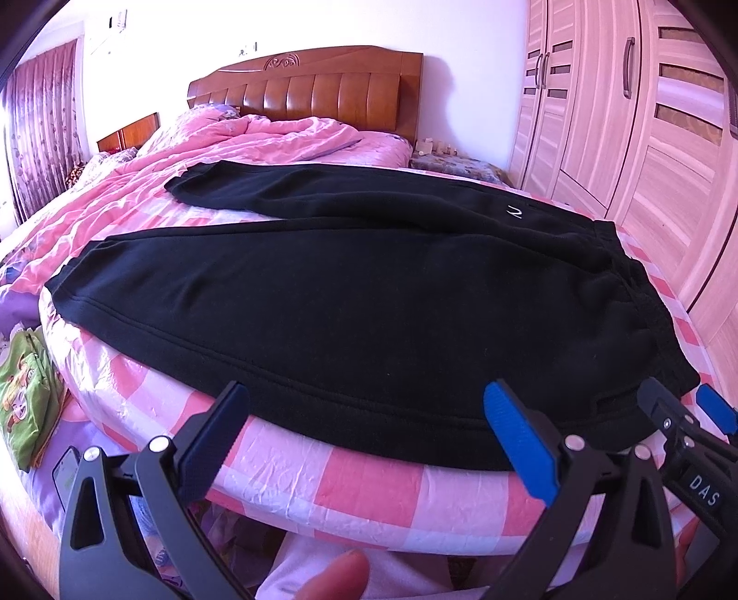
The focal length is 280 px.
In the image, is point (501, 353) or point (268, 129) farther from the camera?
point (268, 129)

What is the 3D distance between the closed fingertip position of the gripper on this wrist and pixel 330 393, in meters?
0.07

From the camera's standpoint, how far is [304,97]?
4.711 feet

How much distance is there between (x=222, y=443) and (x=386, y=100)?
1799mm

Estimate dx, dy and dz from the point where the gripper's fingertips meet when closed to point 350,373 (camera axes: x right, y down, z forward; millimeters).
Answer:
(-11, 14, 72)

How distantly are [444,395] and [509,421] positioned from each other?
0.10 metres

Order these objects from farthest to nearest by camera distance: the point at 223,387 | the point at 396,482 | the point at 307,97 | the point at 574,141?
1. the point at 307,97
2. the point at 574,141
3. the point at 223,387
4. the point at 396,482

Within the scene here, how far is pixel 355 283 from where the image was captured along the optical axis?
0.886 feet

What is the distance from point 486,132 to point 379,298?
5.974 ft

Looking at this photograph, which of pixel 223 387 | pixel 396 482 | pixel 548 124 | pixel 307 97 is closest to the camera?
pixel 396 482

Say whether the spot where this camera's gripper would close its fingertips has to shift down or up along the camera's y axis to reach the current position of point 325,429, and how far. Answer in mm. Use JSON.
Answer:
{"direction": "down", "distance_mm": 46}

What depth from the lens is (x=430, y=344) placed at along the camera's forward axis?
0.730ft

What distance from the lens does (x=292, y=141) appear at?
3.346 feet

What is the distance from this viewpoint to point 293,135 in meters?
1.13

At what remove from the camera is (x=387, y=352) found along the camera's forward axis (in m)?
0.22

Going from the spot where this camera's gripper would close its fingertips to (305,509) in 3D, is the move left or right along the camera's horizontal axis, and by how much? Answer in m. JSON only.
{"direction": "left", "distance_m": 0.036}

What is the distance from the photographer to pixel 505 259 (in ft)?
0.97

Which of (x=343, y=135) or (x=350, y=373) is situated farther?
(x=343, y=135)

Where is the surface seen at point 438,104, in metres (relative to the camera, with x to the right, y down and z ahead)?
(0.457, -1.271, 1.444)

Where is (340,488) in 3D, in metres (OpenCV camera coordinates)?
(-0.016, 0.110, 0.149)

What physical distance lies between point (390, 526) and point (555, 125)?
55.88 inches

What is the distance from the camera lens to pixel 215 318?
9.25 inches

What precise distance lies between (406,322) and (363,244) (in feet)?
0.39

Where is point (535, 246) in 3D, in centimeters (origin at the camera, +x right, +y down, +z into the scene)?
(21.3, -7.5, 31.1)

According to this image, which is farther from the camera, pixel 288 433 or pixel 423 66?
pixel 423 66

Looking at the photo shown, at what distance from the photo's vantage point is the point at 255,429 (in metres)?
0.17

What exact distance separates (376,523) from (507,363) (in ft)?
0.51
